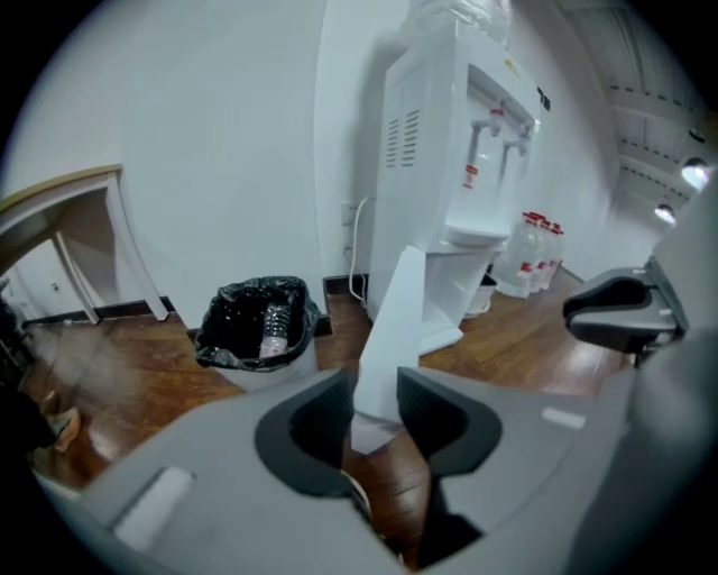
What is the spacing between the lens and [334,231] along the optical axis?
633 mm

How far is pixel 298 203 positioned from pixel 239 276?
246 millimetres

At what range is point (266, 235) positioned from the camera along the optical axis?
0.356m

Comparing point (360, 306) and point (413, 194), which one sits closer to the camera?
point (413, 194)

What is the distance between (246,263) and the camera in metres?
0.375

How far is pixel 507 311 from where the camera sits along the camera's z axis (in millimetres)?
721

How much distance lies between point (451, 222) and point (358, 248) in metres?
0.448

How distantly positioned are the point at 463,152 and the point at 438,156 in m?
0.067

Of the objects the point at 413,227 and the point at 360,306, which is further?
the point at 360,306

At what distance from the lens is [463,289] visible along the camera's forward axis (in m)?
0.497

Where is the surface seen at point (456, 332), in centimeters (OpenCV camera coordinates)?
(34.0, 17.8, 56.1)

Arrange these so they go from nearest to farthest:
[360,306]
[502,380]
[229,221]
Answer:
1. [229,221]
2. [502,380]
3. [360,306]

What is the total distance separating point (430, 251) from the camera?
0.293 m

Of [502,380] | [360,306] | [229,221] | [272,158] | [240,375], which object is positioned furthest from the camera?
[360,306]

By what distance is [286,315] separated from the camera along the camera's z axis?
374 mm

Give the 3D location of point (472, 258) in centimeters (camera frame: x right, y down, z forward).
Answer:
(31.8, -7.5, 43.7)

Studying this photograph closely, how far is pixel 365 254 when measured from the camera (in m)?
0.704

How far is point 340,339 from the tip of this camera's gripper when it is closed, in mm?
486

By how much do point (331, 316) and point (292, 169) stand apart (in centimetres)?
51.1

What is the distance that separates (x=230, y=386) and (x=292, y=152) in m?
0.636

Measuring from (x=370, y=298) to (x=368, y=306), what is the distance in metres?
0.048

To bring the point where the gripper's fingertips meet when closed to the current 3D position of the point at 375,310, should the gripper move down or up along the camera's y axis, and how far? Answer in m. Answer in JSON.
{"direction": "down", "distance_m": 0.038}

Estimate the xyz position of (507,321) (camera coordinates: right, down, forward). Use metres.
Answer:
(0.700, 0.181, 0.662)

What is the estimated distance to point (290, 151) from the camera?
0.276 metres

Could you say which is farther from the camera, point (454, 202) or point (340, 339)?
point (340, 339)

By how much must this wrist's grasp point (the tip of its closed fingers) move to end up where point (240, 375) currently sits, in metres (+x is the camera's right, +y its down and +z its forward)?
(-0.214, 0.100, 0.117)

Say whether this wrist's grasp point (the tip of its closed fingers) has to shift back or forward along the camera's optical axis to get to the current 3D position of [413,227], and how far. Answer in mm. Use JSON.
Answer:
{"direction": "forward", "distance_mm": 209}
